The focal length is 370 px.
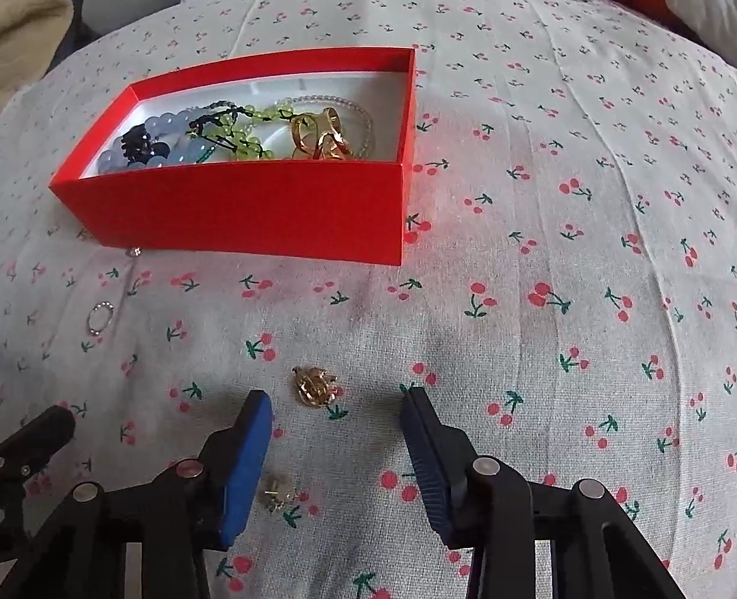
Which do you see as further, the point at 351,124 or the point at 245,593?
the point at 351,124

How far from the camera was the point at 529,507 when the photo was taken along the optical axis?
0.063 meters

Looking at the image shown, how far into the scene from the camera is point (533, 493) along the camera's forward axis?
7.1cm

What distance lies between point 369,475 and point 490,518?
54mm

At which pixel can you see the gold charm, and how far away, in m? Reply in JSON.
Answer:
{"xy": [315, 385], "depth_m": 0.125}

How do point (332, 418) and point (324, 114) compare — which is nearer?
point (332, 418)

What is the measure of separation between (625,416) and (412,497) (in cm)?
8.5

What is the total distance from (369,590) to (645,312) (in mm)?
153

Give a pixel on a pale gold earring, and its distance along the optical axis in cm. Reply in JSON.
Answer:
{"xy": [276, 493], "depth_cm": 10.8}

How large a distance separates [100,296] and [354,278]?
0.135m

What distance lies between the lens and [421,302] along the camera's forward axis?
0.139 meters

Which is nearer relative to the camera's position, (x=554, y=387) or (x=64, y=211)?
(x=554, y=387)

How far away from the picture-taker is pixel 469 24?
253 millimetres

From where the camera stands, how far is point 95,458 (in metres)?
0.112

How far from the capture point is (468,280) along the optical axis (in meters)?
0.145

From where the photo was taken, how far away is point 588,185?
0.166m

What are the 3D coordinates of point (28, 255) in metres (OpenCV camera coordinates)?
(-0.231, -0.032, 0.168)

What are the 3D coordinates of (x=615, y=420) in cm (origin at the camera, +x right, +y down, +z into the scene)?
(9.2, 4.4, 10.7)

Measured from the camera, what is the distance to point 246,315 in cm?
14.0
